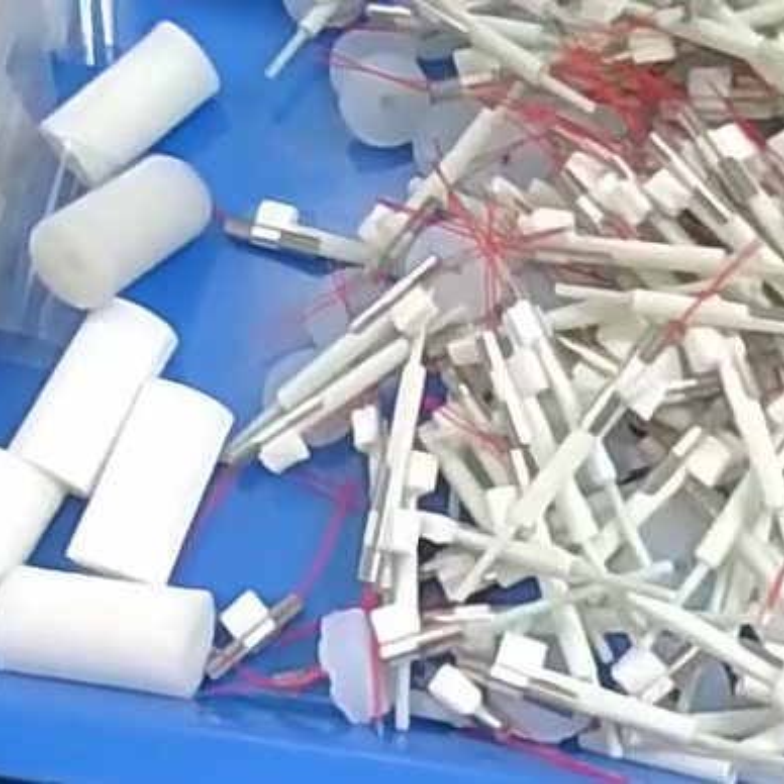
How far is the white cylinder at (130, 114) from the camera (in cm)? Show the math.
Edges: (64, 161), (201, 46)
True size ≈ 4.2 cm
Size in pixels = √((201 - 64)² + (161 - 46)²) = 179 px
Focal length ≈ 1270 px
Distance = focal length × true size / size in pixels = 1270 × 4.2 / 179 = 29.8 cm
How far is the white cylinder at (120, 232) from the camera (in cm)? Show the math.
Edges: (41, 282), (201, 177)
True size ≈ 4.2 cm
Size in pixels = √((201 - 41)² + (282 - 177)²) = 191 px
Distance = focal length × true size / size in pixels = 1270 × 4.2 / 191 = 27.9 cm
